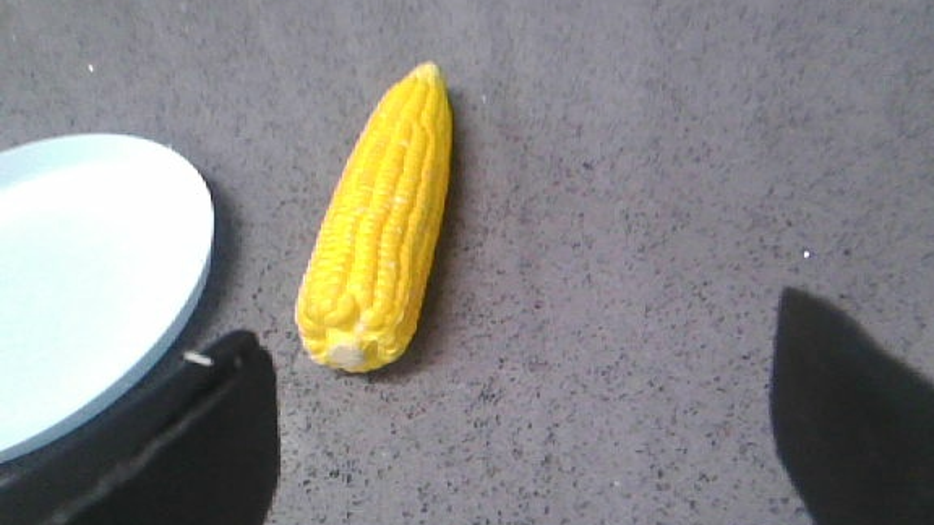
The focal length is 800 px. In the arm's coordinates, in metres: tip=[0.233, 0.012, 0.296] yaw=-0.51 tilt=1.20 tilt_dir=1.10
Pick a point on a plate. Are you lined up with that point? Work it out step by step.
Plate: at (106, 214)
Going straight down, the gripper lands: below the picture
Gap right in the picture ≈ -0.231 m
Gap up in the picture ≈ 0.221 m
Picture right, in the arm's axes = (cos(yaw), sin(yaw)) = (cos(-0.51), sin(-0.51)) = (0.873, -0.488)
Picture up, in the arm's axes = (-sin(yaw), cos(yaw)) = (0.488, 0.873)
Move = gap right × picture right + gap up × picture up = -0.231 × (0.873, -0.488) + 0.221 × (0.488, 0.873) = (-0.094, 0.306) m
Target = tip + move = (0.233, 0.012) + (-0.094, 0.306) = (0.139, 0.318) m
Length of the move = √((-0.094)² + 0.306²) = 0.320 m
Lined up (within 0.02 m)? 0.320 ≥ 0.02, so no
